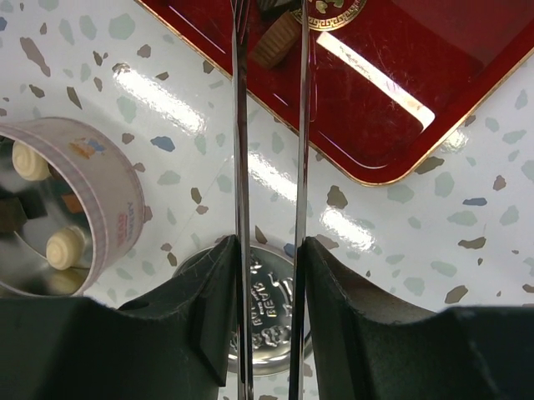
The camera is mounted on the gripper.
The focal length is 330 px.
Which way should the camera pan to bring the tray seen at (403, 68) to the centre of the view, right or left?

right

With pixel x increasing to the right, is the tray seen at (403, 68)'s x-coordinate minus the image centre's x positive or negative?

positive

